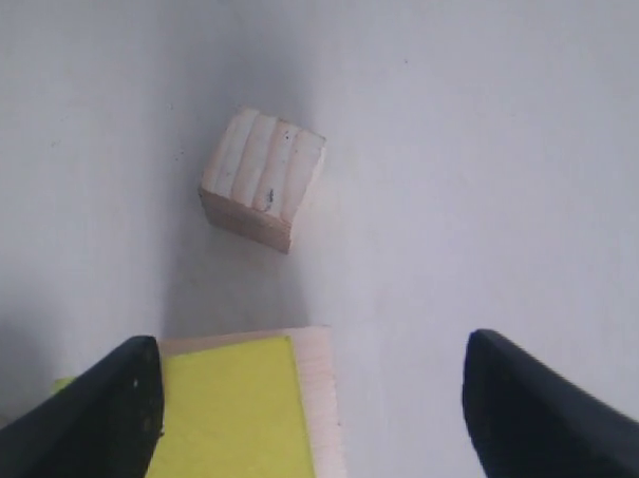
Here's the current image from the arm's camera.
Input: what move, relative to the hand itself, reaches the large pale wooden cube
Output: Left: 2.1 cm / up: 1.1 cm / forward: 14.8 cm.
